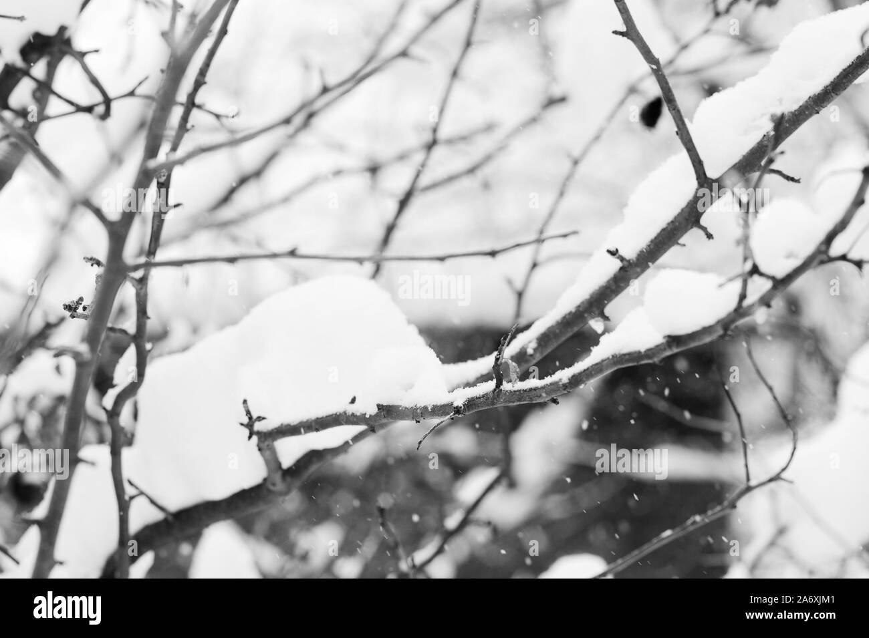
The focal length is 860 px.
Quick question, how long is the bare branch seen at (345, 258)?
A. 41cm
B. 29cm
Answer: B. 29cm
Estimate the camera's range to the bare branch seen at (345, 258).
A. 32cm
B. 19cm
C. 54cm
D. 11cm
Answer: C. 54cm
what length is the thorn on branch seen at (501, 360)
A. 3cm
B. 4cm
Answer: B. 4cm
